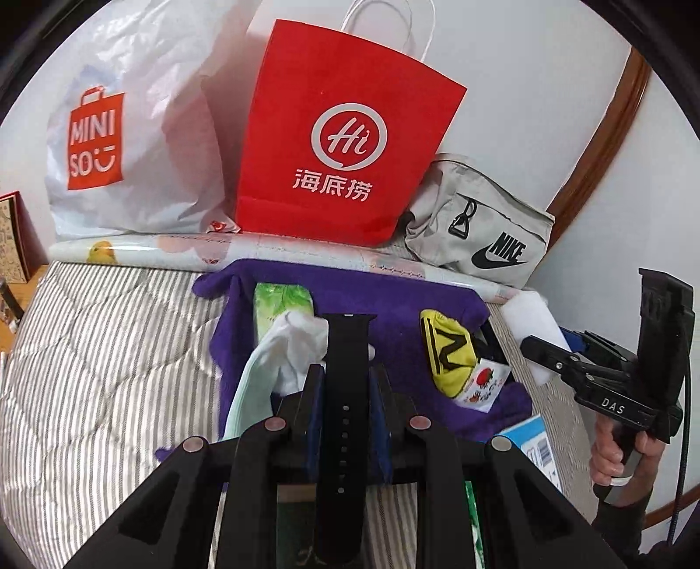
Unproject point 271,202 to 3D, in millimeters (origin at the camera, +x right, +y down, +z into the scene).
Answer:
(-93, -127, 311)

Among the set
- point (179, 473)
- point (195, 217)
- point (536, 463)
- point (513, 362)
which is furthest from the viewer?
point (513, 362)

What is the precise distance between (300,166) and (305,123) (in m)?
0.053

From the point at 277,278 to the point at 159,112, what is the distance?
0.205 m

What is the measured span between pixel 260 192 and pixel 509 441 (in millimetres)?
332

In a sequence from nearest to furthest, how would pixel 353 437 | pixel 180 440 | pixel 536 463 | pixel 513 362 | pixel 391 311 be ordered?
pixel 353 437, pixel 180 440, pixel 536 463, pixel 391 311, pixel 513 362

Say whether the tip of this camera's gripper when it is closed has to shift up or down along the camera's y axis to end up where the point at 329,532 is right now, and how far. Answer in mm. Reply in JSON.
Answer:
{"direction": "down", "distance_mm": 54}

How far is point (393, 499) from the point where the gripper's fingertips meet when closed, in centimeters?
16.0

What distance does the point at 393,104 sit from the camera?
0.230 meters

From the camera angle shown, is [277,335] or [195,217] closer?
[277,335]

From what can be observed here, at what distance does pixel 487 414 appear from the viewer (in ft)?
0.902

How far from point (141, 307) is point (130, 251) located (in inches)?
2.59

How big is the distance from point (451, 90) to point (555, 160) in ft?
1.437

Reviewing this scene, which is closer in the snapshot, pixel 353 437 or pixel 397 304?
pixel 353 437

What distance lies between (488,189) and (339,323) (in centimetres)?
36.0

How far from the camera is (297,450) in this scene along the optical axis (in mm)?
70

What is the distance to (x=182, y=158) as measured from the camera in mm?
198

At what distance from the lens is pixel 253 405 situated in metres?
0.167

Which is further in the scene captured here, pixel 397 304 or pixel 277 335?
pixel 397 304

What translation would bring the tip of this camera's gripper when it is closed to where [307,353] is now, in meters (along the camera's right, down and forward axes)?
(-0.030, 0.005, 0.081)

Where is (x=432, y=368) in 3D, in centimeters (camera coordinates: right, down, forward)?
(9.4, 6.9, 27.3)

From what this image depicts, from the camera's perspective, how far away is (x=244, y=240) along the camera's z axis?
0.906 ft

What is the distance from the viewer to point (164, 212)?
0.225 metres

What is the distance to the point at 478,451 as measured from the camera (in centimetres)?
6.8

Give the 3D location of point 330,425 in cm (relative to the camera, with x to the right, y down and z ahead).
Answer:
(-0.6, 5.0, 10.3)

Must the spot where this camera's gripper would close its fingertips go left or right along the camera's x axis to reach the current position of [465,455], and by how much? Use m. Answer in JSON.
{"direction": "right", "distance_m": 0.037}

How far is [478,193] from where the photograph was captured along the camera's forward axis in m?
0.349
